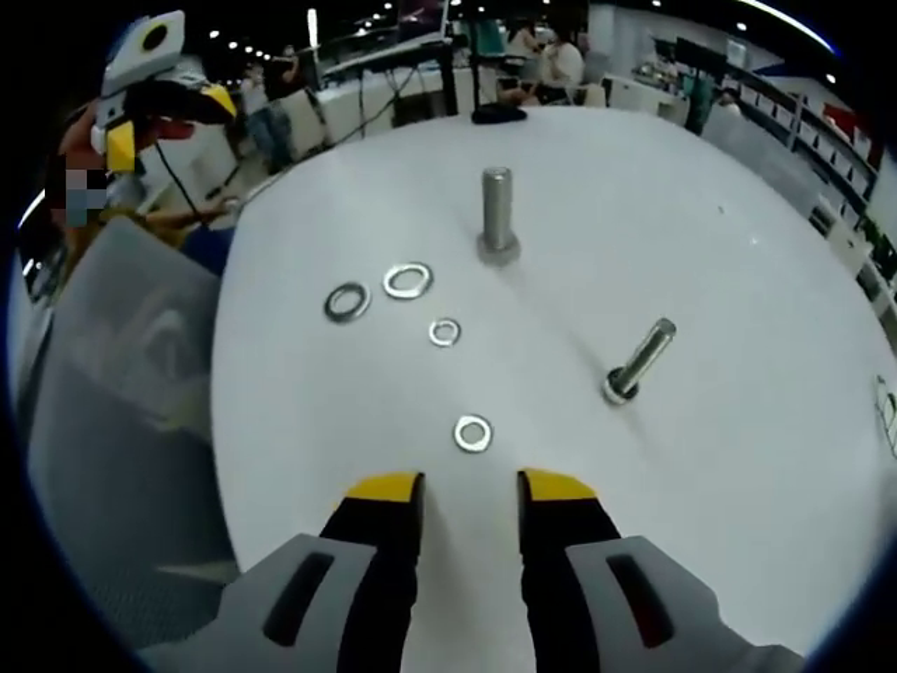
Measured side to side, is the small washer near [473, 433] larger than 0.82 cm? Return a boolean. True
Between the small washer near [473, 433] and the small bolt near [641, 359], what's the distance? 8.4 cm or so.
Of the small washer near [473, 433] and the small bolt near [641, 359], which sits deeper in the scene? Looks like the small washer.
